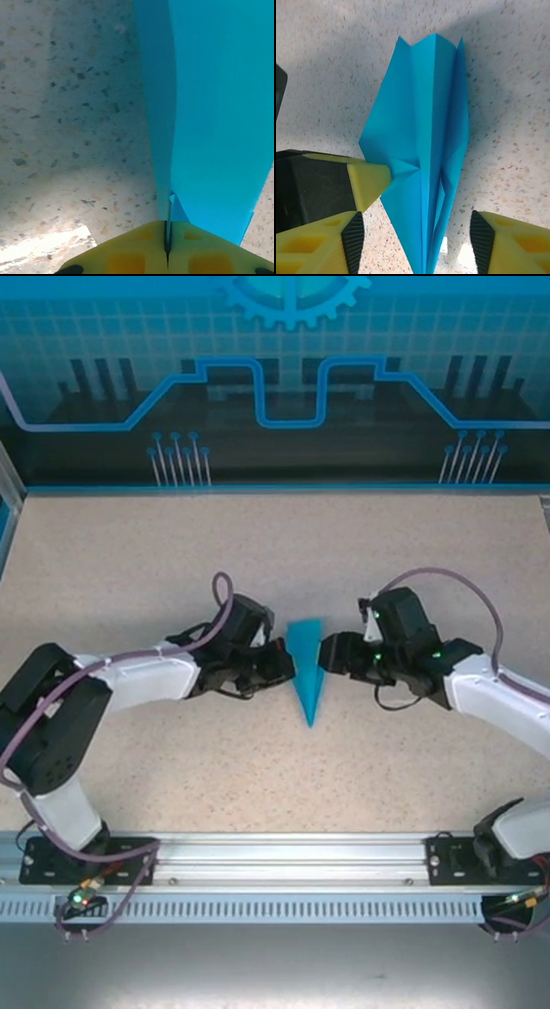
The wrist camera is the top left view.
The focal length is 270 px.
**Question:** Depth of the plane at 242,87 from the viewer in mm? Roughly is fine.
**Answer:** approximately 169 mm

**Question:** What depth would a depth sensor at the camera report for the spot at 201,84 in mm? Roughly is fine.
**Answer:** approximately 149 mm

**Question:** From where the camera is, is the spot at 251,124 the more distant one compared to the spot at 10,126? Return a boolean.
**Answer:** true

